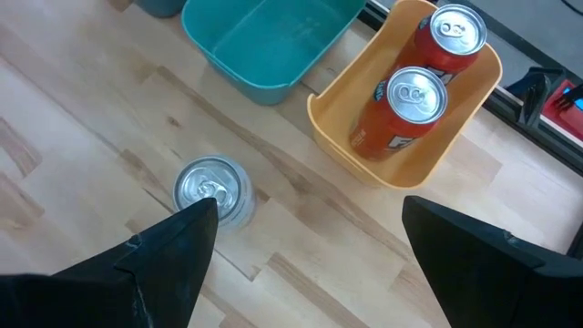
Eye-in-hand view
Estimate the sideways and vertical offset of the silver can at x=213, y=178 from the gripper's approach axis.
Left: 71 mm, then down: 39 mm.
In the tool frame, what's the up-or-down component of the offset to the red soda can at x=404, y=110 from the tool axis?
Up: 8 mm.
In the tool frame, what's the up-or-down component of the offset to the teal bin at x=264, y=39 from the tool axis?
Up: 71 mm.
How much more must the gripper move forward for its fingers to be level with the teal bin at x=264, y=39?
Around 337 mm.
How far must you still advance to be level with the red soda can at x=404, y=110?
Around 160 mm.
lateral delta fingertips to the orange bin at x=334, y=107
Right: 47 mm.
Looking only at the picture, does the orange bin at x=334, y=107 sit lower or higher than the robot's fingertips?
Higher.
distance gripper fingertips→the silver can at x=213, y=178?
Around 146 mm.
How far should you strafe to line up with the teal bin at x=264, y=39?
Left: 45 mm.
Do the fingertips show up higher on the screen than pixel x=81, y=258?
Yes.
